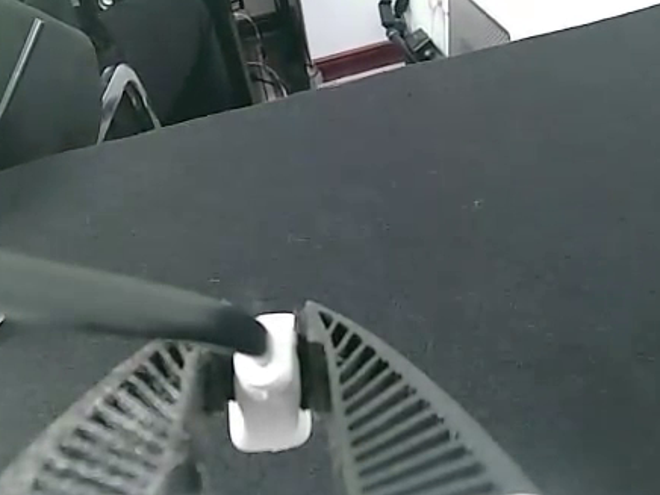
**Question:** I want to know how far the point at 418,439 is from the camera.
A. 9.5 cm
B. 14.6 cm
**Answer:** A.

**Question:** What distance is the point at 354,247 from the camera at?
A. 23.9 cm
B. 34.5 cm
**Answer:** B.

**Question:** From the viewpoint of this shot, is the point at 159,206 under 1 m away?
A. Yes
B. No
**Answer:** A.

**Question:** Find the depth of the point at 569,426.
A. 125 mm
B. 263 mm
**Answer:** B.

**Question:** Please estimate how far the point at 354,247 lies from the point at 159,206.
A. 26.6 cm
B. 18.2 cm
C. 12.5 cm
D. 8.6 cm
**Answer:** C.

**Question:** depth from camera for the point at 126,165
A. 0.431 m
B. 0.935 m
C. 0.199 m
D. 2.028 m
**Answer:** A.

